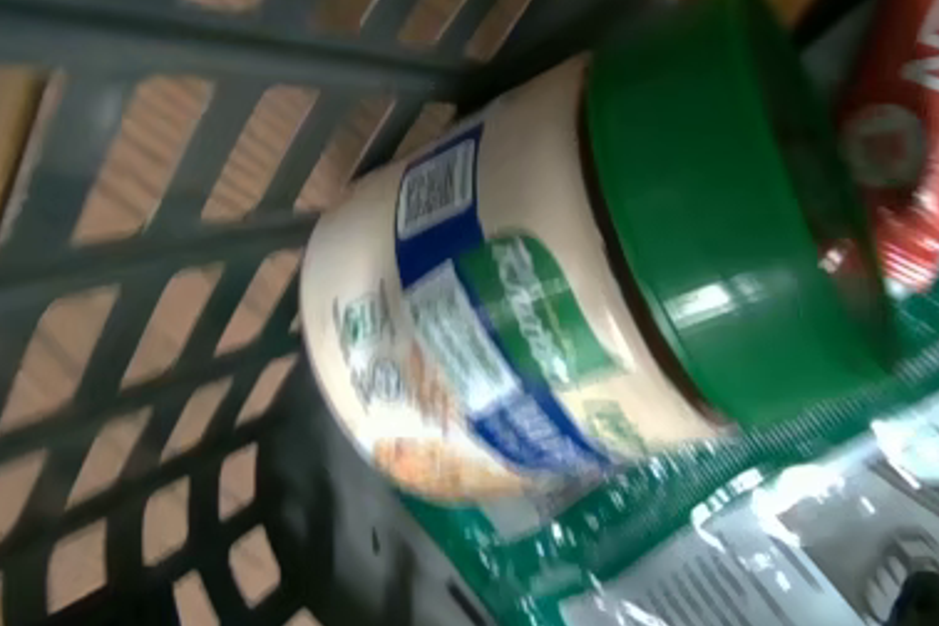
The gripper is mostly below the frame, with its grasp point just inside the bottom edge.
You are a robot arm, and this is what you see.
In its own camera frame, must the tool tip rise or drop to point straight at the barcode at x=438, y=180? -> Up
Along the approach axis only, how far from the fingertips to the barcode at x=438, y=180, in centimeters? -> 5 cm
Left or right of the gripper: the barcode at x=438, y=180? -> Left
